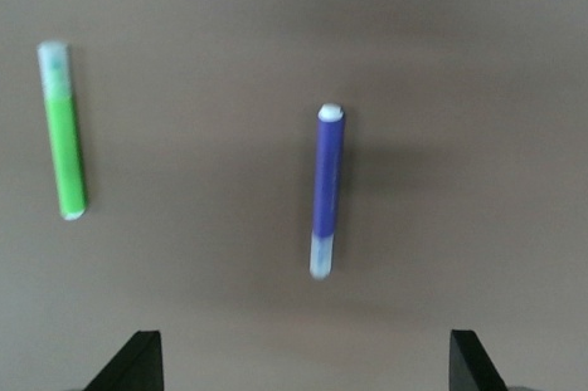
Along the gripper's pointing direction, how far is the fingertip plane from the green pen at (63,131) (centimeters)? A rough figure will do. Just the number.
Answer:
17
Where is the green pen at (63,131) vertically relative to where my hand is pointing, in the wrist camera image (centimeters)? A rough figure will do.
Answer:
up by 7
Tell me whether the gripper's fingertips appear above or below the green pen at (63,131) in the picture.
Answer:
below
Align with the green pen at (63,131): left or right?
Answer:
left
